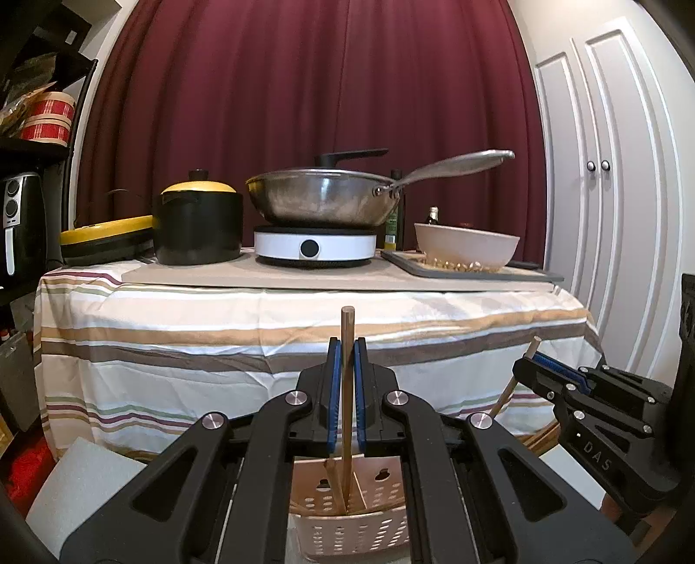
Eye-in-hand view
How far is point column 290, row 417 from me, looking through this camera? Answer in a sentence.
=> Point column 290, row 417 has a depth from the camera of 3 in.
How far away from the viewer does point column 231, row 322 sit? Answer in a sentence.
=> Point column 231, row 322 lies at roughly 13 in from the camera.
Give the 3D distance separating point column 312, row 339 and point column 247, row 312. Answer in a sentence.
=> Between point column 312, row 339 and point column 247, row 312, the distance is 4 in.
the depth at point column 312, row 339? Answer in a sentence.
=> Point column 312, row 339 sits 13 in from the camera.
